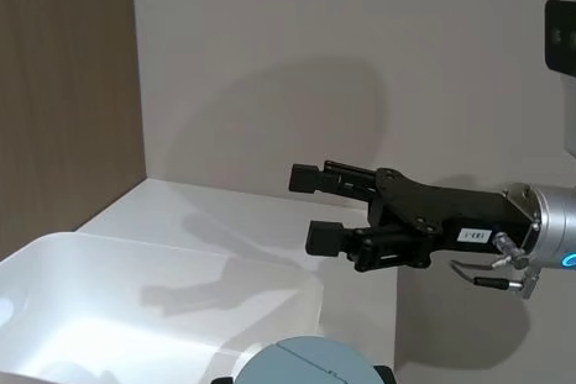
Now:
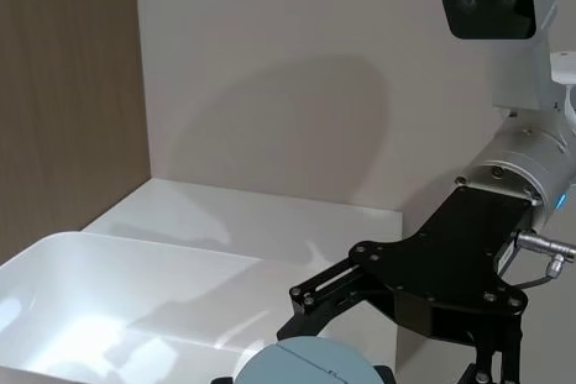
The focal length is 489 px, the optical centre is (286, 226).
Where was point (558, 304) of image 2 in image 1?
[554, 307]
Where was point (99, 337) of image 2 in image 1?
[94, 340]
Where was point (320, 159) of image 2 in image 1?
[318, 161]
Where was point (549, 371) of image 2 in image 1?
[544, 374]
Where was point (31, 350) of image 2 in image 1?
[24, 352]
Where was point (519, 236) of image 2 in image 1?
moved
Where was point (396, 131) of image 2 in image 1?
[394, 133]
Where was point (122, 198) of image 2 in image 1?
[117, 198]
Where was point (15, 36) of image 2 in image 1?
[10, 32]
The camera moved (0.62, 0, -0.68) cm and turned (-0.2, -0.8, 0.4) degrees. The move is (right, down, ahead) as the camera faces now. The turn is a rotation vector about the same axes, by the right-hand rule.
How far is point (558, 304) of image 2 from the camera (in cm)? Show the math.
Match in image 1: (554, 307)
Lens distortion: small
Without the rotation = (554, 307) rotated by (0.2, 0.8, -0.4) degrees = (563, 304)
Parallax in x = 563 - 558 = 5 px, too small to triangulate
Estimated depth ≈ 92.0 cm
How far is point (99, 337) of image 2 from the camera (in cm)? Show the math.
Match in image 1: (94, 340)
Lens distortion: small
Without the rotation = (94, 340) rotated by (0.2, 0.8, -0.4) degrees = (103, 339)
Parallax in x = 103 - 99 = 4 px, too small to triangulate
Estimated depth ≈ 53.6 cm
